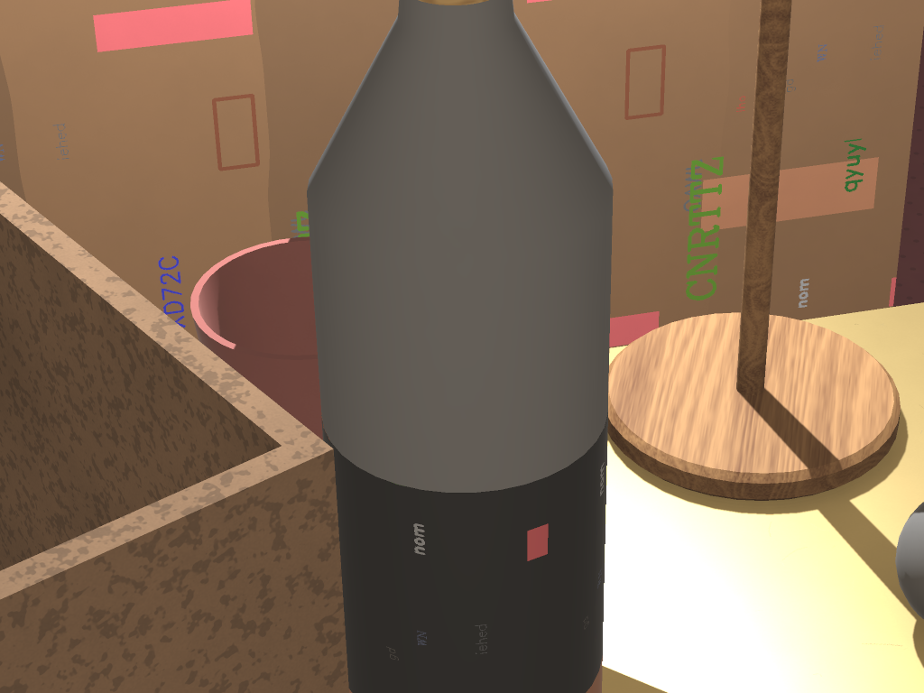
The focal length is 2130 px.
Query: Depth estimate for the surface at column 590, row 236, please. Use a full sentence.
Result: From the lens, the surface at column 590, row 236 is about 59.2 centimeters away.
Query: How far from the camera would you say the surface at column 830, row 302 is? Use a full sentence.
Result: Judging by eye, the surface at column 830, row 302 is 143.3 centimeters from the camera.
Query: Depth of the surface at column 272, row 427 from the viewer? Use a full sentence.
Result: The depth of the surface at column 272, row 427 is 53.4 centimeters.
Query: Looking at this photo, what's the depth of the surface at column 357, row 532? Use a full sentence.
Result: The distance between the lens and the surface at column 357, row 532 is 64.4 centimeters.
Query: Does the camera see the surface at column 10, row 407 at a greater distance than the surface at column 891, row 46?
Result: no
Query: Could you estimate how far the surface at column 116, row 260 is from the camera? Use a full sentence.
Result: The z-distance from the camera to the surface at column 116, row 260 is 129.1 centimeters.
